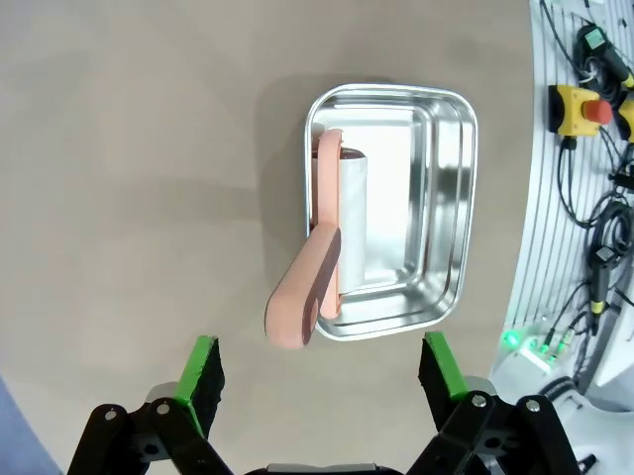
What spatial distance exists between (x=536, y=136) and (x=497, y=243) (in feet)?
0.888

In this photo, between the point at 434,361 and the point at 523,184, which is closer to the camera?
the point at 434,361

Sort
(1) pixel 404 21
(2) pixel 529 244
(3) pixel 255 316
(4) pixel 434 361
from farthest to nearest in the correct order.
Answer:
(2) pixel 529 244 > (3) pixel 255 316 > (1) pixel 404 21 > (4) pixel 434 361

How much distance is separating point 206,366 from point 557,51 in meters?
0.651

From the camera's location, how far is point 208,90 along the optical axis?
0.241 m

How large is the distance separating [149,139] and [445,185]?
0.237 meters

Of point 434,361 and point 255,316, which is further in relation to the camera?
point 255,316

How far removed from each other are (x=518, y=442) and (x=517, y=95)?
321 millimetres

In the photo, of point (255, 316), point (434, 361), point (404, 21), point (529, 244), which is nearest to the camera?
point (434, 361)

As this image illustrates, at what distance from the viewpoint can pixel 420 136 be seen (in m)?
0.286

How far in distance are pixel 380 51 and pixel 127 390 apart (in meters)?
0.390

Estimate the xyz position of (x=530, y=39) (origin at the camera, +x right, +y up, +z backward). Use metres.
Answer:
(0.216, 0.205, -0.274)

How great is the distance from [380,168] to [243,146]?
4.43 inches

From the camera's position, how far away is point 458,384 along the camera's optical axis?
0.332 feet

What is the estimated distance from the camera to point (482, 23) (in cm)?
26.1

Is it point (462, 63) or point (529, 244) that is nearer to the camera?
point (462, 63)

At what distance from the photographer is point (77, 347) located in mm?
283

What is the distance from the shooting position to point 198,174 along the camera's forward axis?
0.260 meters

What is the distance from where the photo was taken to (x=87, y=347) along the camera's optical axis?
28.5cm

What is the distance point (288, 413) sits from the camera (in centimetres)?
35.9

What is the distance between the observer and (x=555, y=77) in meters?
0.453

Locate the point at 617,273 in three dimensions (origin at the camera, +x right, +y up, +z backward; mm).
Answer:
(707, -71, -627)

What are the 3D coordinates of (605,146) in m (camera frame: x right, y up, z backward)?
(0.568, 0.189, -0.522)
